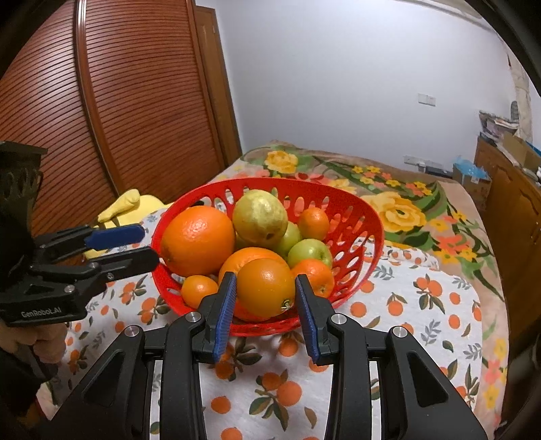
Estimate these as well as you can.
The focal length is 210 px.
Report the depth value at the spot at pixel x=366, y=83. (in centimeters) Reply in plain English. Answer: Maybe 134.1 centimeters.
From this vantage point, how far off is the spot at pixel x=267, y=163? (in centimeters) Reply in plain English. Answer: I'd say 118.3 centimeters.
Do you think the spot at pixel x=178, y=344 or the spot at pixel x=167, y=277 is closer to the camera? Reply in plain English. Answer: Pretty sure it's the spot at pixel x=178, y=344.
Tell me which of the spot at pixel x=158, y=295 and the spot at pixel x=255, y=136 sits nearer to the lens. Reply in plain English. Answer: It looks like the spot at pixel x=158, y=295 is nearer.
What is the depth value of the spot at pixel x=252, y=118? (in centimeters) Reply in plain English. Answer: It's roughly 210.4 centimeters from the lens.
